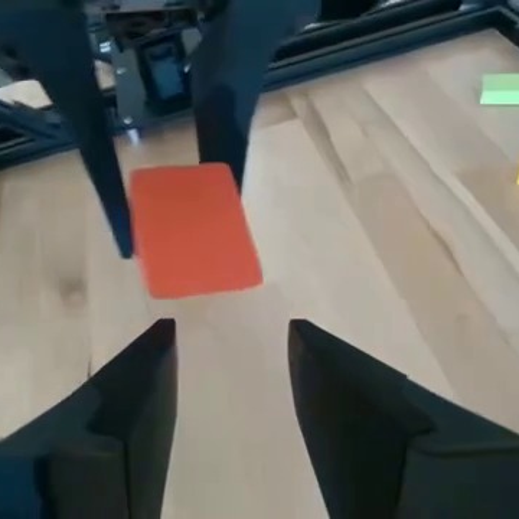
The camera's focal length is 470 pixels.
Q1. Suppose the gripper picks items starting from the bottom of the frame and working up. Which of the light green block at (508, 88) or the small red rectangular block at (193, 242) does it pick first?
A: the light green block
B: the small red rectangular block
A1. B

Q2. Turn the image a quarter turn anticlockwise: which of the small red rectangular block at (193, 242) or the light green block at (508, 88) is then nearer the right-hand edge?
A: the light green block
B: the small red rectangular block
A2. B

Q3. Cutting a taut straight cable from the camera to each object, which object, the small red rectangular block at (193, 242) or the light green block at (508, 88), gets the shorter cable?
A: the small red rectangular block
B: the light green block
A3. A

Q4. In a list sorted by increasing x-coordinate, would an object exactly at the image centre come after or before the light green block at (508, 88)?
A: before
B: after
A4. A

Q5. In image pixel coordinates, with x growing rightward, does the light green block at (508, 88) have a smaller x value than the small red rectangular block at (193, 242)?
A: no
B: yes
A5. A

